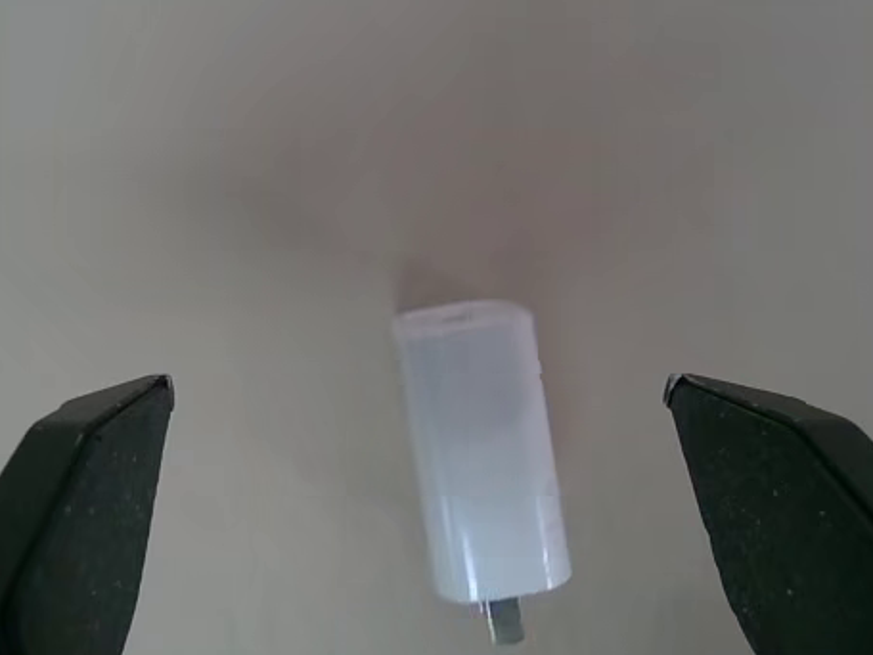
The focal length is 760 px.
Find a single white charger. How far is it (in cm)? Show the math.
Pixel: (481, 451)
Edges: (418, 483), (555, 461)
Size in pixels = √((555 − 418)² + (483 − 461)²) = 139 px
Real size ≈ 2.4 cm
Distance = focal length × real size / size in pixels = 760 × 2.4 / 139 = 13.1 cm
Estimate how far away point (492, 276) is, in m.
0.145
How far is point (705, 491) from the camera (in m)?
0.094
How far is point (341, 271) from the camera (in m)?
0.144
